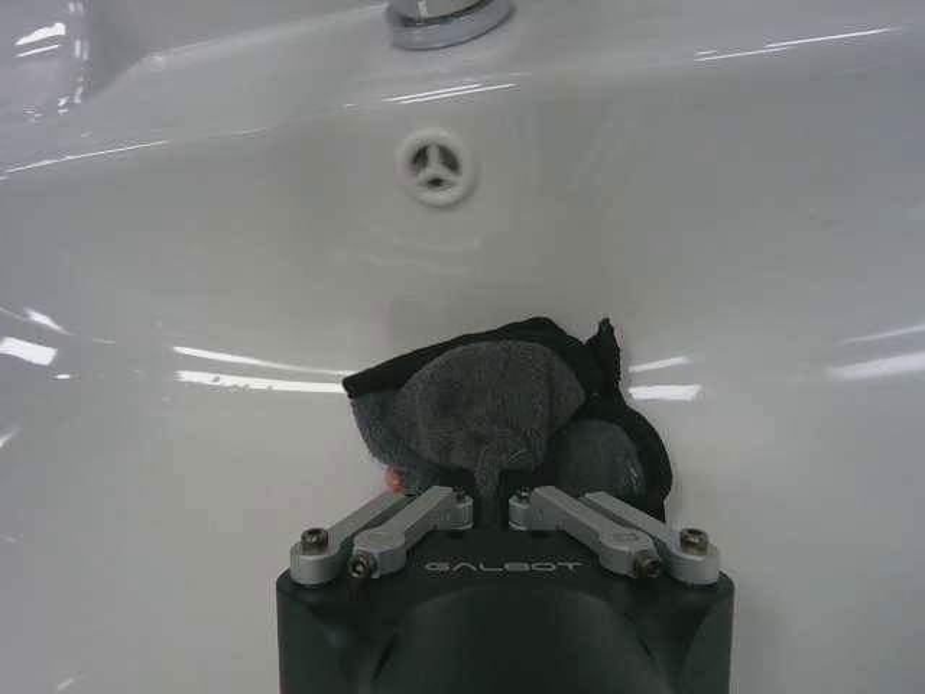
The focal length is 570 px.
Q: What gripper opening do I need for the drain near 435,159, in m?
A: ~0.027 m
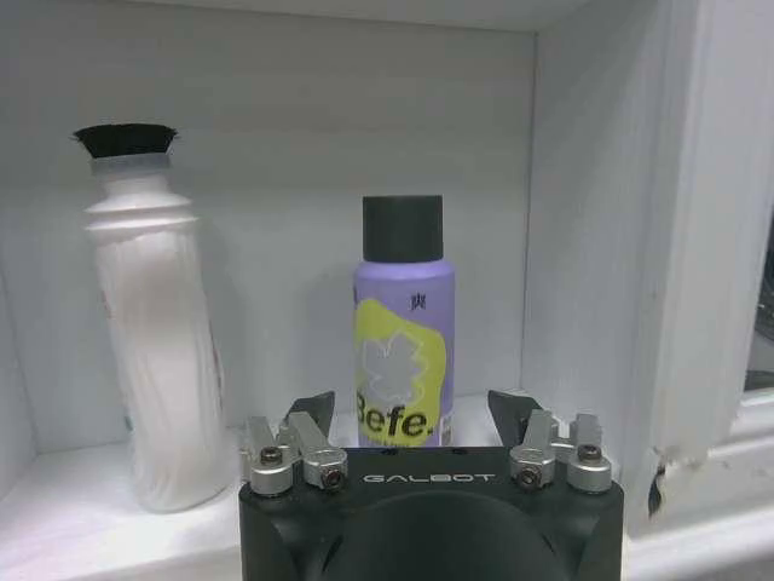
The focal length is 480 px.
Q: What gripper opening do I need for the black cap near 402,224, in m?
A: ~0.033 m
